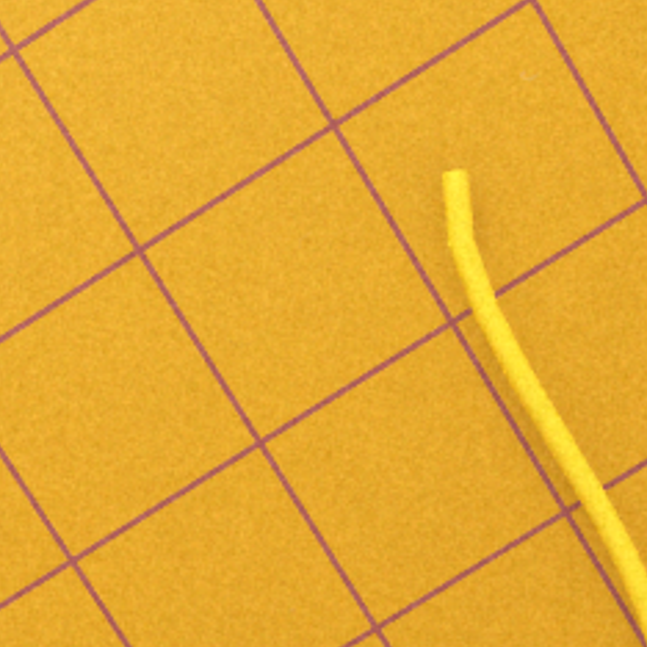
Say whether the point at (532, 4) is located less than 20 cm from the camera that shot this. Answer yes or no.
No.
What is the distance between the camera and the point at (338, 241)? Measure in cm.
Roughly 26.3 cm.
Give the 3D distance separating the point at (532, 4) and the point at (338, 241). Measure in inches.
Roughly 2.8 in.
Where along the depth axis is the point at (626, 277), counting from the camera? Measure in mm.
Roughly 270 mm.
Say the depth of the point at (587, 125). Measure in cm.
Roughly 27.1 cm.
